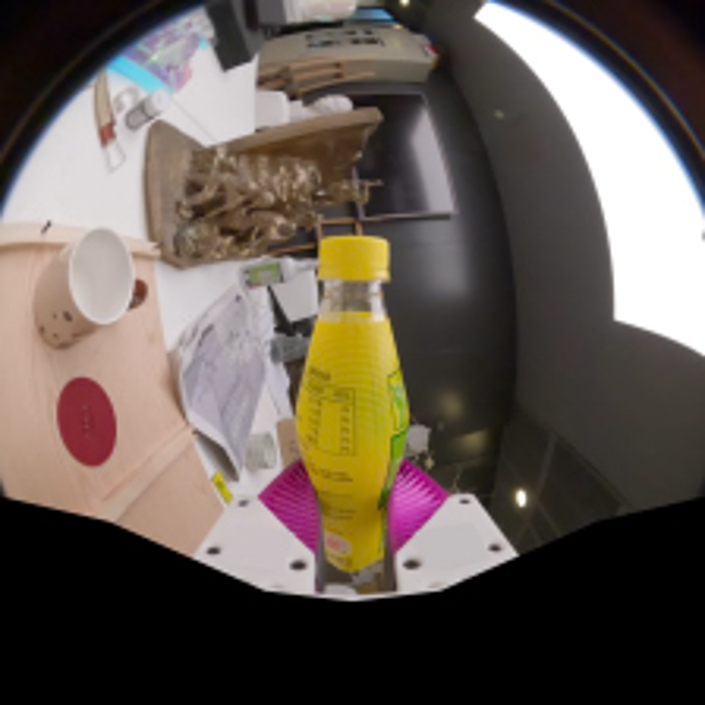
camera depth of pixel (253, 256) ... 74 centimetres
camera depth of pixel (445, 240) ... 232 centimetres
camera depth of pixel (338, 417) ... 10 centimetres
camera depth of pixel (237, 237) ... 55 centimetres
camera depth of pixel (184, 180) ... 33 centimetres
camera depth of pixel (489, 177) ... 215 centimetres
